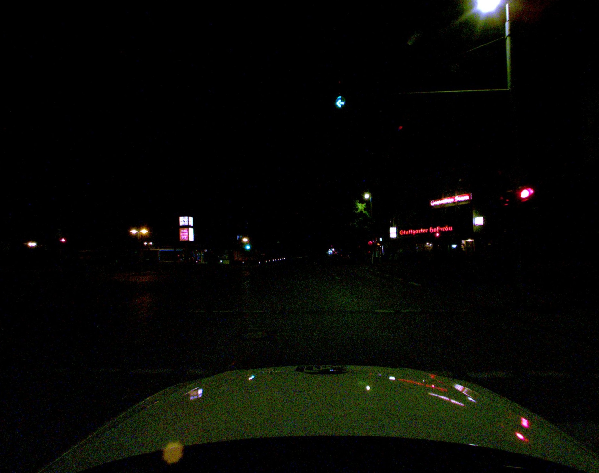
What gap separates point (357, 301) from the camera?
9324 mm

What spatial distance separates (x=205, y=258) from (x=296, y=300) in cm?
4707

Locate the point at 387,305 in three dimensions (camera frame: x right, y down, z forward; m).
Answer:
(2.53, 1.95, 8.74)

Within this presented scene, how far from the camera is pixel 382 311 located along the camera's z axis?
764 centimetres

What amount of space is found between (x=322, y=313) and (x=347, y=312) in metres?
0.61

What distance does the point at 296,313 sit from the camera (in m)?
7.78

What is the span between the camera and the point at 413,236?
37.5 metres

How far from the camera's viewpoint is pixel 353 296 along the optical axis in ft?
34.1

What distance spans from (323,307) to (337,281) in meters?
7.97

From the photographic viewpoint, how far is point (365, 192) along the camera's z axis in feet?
127

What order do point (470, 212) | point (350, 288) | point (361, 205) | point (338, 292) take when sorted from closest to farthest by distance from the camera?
1. point (338, 292)
2. point (350, 288)
3. point (470, 212)
4. point (361, 205)

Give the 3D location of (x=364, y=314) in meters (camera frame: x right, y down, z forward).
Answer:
(1.57, 1.86, 7.37)

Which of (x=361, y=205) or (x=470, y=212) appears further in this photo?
(x=361, y=205)

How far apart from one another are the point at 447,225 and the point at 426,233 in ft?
8.81

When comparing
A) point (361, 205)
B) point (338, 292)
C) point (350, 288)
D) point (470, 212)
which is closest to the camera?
point (338, 292)

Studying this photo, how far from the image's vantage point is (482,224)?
1283 inches

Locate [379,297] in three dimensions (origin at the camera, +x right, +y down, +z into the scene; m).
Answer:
(2.68, 2.00, 10.15)

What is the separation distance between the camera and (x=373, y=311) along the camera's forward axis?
7.79 metres

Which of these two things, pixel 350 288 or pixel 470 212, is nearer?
pixel 350 288

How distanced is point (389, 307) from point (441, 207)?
3027 centimetres

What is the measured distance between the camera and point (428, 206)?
119ft

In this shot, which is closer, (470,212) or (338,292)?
(338,292)

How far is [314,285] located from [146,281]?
12.0 metres
